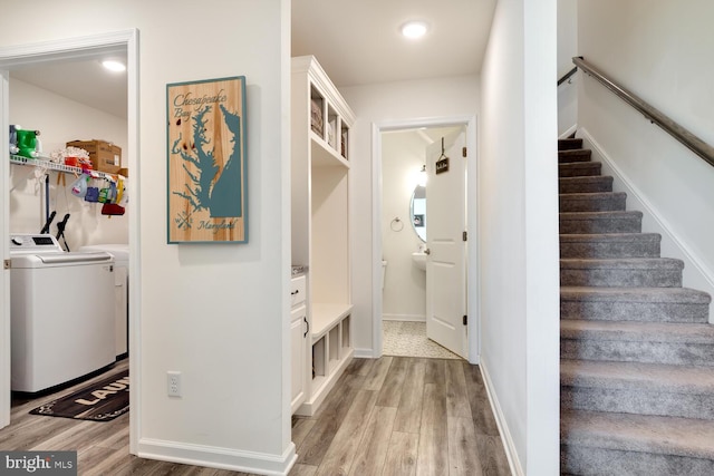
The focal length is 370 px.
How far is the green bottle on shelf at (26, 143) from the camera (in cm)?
278.3
